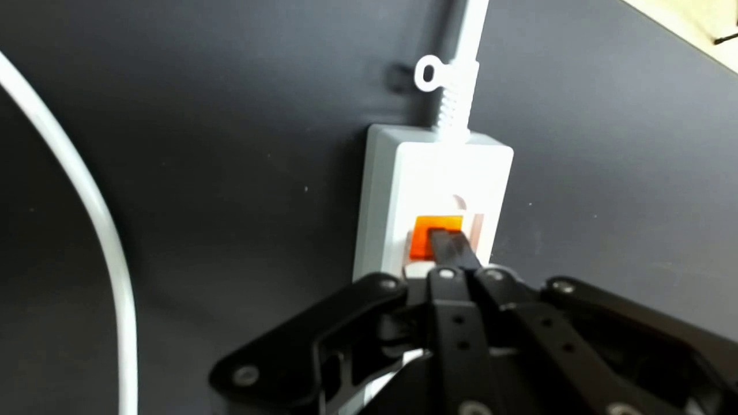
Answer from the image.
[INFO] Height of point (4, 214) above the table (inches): 0
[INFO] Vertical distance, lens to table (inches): 7
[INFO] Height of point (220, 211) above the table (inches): 0
